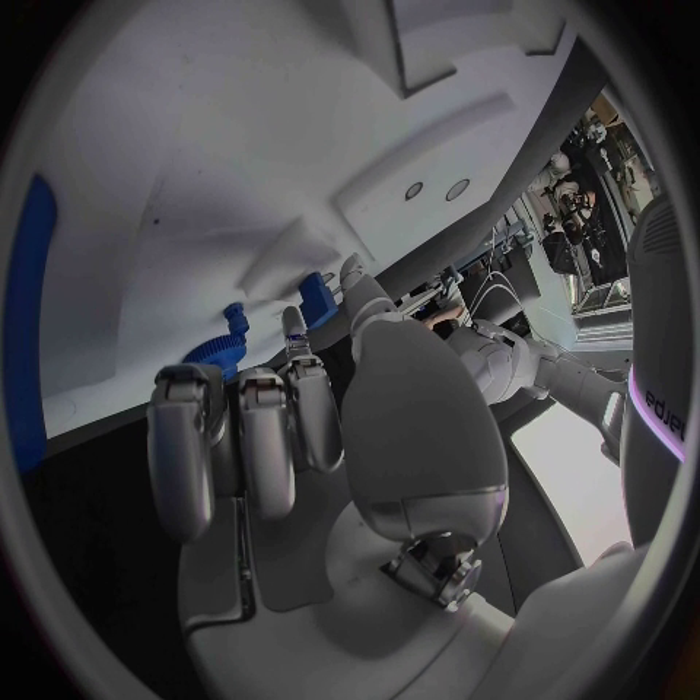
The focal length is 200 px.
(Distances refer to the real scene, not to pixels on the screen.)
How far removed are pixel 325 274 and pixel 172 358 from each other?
5.14 inches

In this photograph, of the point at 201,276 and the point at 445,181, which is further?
the point at 445,181

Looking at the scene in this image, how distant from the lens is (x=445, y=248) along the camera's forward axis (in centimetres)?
31.5

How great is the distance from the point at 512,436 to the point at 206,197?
260.2cm

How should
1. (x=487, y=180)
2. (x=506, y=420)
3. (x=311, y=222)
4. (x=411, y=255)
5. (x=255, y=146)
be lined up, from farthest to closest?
(x=506, y=420), (x=411, y=255), (x=487, y=180), (x=311, y=222), (x=255, y=146)

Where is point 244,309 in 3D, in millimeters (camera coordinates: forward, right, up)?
(131, -74, 23)

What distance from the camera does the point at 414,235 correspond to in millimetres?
169

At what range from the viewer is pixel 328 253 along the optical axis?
0.387 feet

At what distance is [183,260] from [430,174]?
130 millimetres

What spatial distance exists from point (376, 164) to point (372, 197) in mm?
14

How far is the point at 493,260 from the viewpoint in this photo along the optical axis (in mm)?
1024

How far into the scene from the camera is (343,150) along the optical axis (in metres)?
0.06

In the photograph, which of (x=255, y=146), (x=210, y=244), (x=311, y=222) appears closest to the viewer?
(x=255, y=146)

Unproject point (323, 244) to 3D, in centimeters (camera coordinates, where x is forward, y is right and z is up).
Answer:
(10.6, -1.3, 4.8)

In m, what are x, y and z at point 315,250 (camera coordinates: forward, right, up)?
(0.107, -0.017, 0.046)

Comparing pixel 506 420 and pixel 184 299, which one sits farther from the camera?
pixel 506 420

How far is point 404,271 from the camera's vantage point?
12.50 inches

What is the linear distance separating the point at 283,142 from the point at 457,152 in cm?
9.3

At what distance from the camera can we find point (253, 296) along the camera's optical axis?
0.11 m

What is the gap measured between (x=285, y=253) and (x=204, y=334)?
0.08 m

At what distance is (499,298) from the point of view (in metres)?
1.00

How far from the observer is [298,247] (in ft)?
0.31
